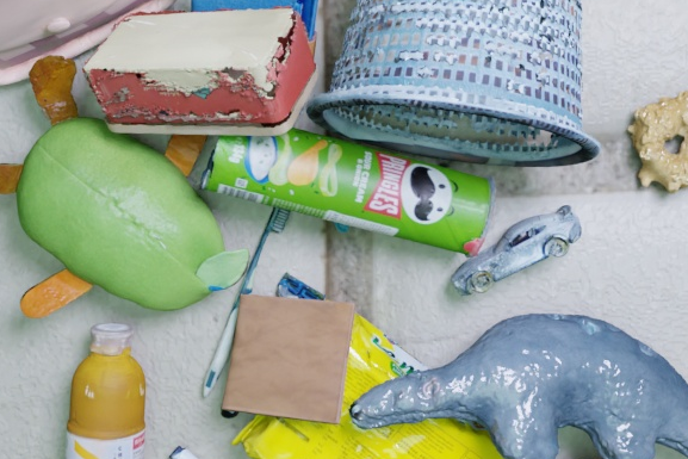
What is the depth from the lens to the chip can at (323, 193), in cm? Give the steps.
Opposite edges: (204, 147), (488, 219)
Actual span parallel to the image plane ≈ 24.2 cm
Span in pixels = √((488 - 204)² + (219 - 147)²) = 293 px
Focal length ≈ 1090 px
Distance from the camera = focal length × actual span / span in pixels = 1090 × 24.2 / 293 = 90.0 cm
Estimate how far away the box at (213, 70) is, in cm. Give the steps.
Opposite edges: (83, 69), (315, 69)
Actual span parallel to the image plane ≈ 18.0 cm
Span in pixels = 315 - 83 = 232 px
Distance from the camera = focal length × actual span / span in pixels = 1090 × 18.0 / 232 = 84.6 cm
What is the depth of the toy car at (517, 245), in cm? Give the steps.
Opposite edges: (451, 279), (579, 220)
Actual span parallel to the image plane ≈ 12.0 cm
Span in pixels = √((579 - 451)² + (279 - 220)²) = 141 px
Distance from the camera = focal length × actual span / span in pixels = 1090 × 12.0 / 141 = 92.8 cm
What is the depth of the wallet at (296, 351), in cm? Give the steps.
Opposite edges: (297, 299), (280, 417)
Actual span parallel to the image plane ≈ 10.0 cm
Span in pixels = √((297 - 280)² + (417 - 299)²) = 119 px
Distance from the camera = focal length × actual span / span in pixels = 1090 × 10.0 / 119 = 91.6 cm
